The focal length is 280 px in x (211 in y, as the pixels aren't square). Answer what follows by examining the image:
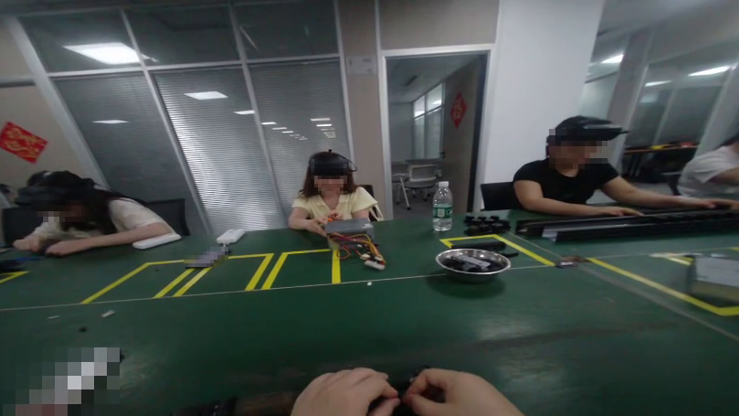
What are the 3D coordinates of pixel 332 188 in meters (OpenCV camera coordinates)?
(-0.179, -0.115, 1.367)

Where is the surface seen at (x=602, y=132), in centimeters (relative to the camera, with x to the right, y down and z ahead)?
(92.6, -39.1, 125.9)

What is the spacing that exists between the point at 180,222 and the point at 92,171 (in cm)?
230.3

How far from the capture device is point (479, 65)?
9.391 ft

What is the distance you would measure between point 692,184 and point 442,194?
1708 mm

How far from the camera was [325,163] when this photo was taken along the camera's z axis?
50.55 inches

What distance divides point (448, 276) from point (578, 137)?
1069 mm

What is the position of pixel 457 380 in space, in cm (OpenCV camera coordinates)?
(9.3, 24.3, 27.5)

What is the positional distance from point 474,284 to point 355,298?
277mm

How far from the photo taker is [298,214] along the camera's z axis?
1359 millimetres

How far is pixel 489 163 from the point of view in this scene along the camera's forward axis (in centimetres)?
312.2

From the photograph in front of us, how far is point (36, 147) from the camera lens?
3.00 metres

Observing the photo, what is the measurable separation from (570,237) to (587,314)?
476 millimetres

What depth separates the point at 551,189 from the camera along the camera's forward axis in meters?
1.51

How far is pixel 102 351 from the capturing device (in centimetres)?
40.8

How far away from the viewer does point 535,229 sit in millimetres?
945

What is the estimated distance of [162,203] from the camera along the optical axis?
1554 millimetres
